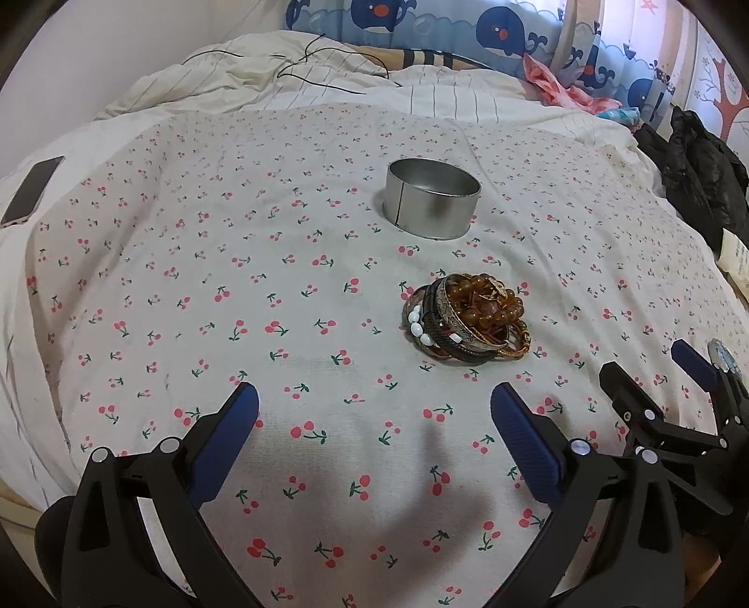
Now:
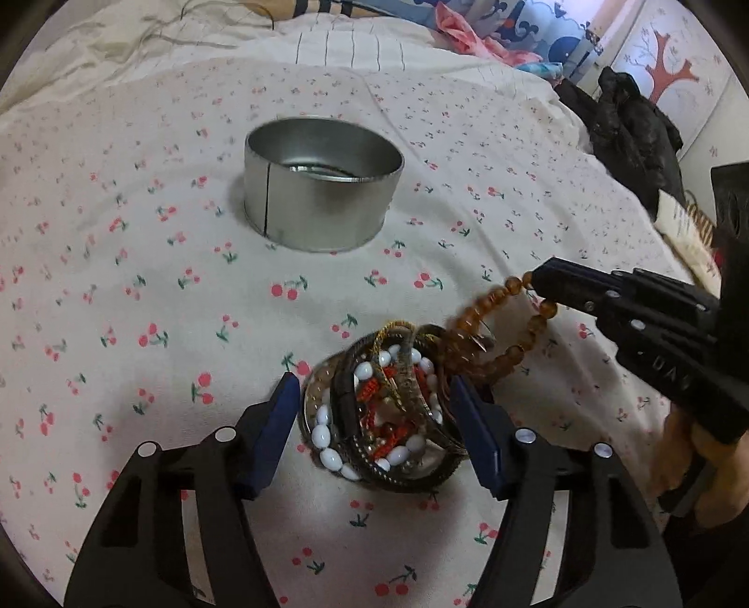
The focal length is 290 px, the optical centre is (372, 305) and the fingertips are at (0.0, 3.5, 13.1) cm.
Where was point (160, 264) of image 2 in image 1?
[332, 226]
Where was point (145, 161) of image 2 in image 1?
[311, 171]
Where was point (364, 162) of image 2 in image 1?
[456, 188]
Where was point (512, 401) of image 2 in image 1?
[542, 337]
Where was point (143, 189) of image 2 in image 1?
[313, 188]
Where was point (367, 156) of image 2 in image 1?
[459, 185]
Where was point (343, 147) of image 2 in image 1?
[445, 179]
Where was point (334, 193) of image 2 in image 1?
[440, 206]
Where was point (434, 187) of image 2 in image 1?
[505, 211]
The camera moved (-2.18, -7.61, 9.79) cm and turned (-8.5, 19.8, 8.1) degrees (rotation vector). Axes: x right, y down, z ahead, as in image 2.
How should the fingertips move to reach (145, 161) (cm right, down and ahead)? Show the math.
In image 1: (311, 171)
Lens distortion: too large to triangulate
Depth ≈ 16.0 cm
Right of the camera ≈ -18.7 cm
Down from the camera ≈ -11.9 cm
Offset = (right, down, depth) - fingertips = (-18.7, -11.9, 16.0) - (0.0, 3.5, 13.1) = (-18.7, -15.4, 2.9) cm
If I closed now, would that point be between the fingertips? no
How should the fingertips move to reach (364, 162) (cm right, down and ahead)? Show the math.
In image 1: (456, 188)
Lens distortion: too large to triangulate
Depth ≈ 19.2 cm
Right of the camera ≈ -0.6 cm
Down from the camera ≈ -10.3 cm
Offset = (right, down, depth) - fingertips = (-0.6, -10.3, 19.2) - (0.0, 3.5, 13.1) = (-0.6, -13.8, 6.1) cm
If I closed now, would that point be between the fingertips? no
